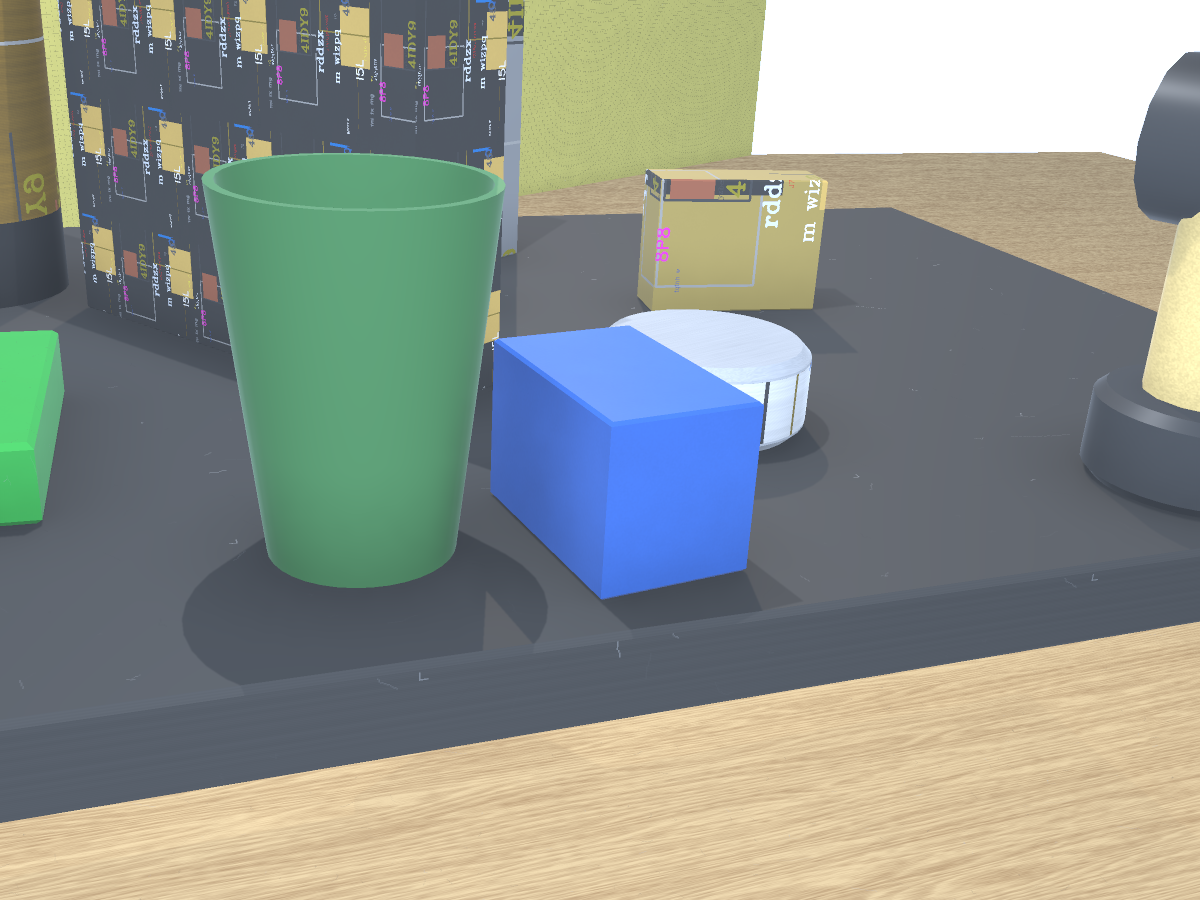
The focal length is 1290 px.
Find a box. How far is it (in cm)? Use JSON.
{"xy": [730, 239], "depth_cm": 66.2}
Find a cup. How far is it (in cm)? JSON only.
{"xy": [356, 350], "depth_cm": 34.5}
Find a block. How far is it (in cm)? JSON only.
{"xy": [624, 457], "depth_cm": 36.6}
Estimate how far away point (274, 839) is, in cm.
136.7
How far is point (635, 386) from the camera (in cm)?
39.0
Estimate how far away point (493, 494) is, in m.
0.445
